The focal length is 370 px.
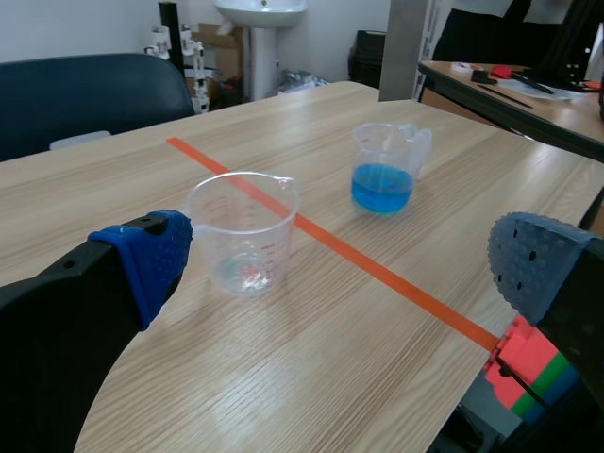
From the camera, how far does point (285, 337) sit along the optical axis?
1.006 feet

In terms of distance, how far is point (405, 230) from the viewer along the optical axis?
441mm

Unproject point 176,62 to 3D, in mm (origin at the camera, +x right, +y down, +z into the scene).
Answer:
(-649, -863, 1866)

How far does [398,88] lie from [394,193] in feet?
0.401

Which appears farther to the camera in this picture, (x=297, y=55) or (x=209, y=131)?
(x=297, y=55)

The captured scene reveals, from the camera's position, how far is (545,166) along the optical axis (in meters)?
0.622

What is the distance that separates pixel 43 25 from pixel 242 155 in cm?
153.3

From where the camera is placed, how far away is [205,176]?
0.505m

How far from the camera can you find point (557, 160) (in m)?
0.644

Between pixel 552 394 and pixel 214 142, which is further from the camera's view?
pixel 214 142

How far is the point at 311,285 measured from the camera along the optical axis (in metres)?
0.357

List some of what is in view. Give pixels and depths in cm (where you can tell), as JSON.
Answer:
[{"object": "empty clear beaker", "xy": [243, 231]}, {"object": "plate", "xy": [405, 48], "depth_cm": 35.1}, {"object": "blue beaker", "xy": [386, 169]}]

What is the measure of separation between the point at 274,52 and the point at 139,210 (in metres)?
2.345

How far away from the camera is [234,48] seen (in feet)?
7.922

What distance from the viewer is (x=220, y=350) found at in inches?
11.45

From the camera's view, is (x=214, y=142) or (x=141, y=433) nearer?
(x=141, y=433)

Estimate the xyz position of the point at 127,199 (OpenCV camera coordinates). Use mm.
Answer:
(-215, -41, 447)

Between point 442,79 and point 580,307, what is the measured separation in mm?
1118
